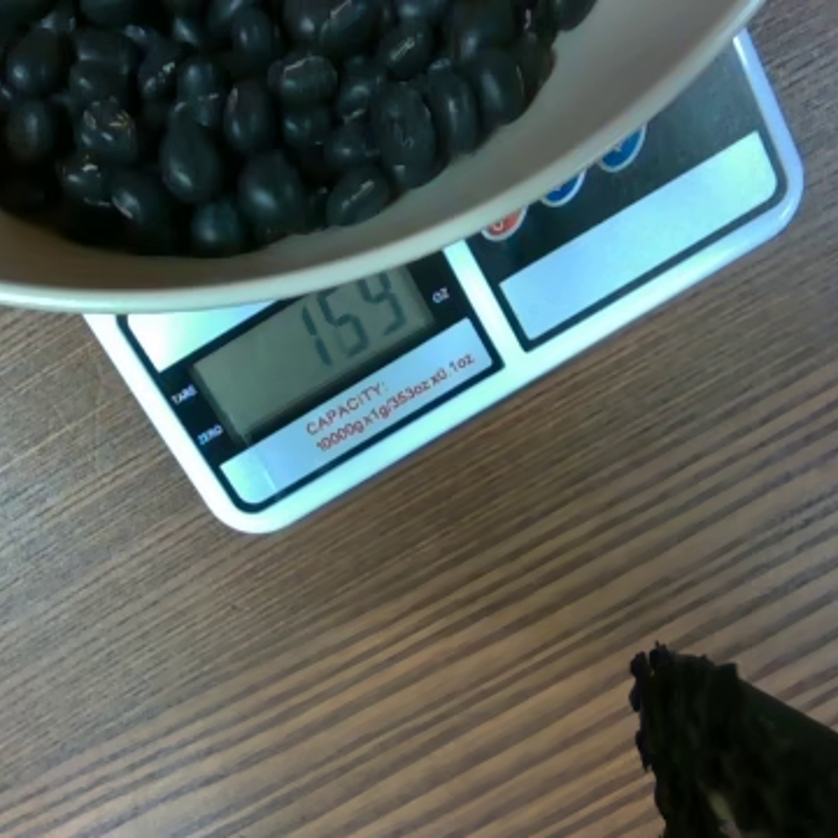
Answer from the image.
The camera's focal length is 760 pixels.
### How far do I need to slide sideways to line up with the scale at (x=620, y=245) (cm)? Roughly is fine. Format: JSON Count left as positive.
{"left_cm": -7}

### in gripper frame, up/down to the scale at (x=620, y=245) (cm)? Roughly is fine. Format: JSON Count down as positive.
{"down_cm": -3}

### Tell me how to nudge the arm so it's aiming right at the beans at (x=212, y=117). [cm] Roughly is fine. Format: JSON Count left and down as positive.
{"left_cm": 2, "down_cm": -6}

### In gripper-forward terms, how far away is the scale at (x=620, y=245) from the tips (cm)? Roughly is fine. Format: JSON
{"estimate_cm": 9}

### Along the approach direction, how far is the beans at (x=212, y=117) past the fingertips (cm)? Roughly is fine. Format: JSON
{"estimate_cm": 8}

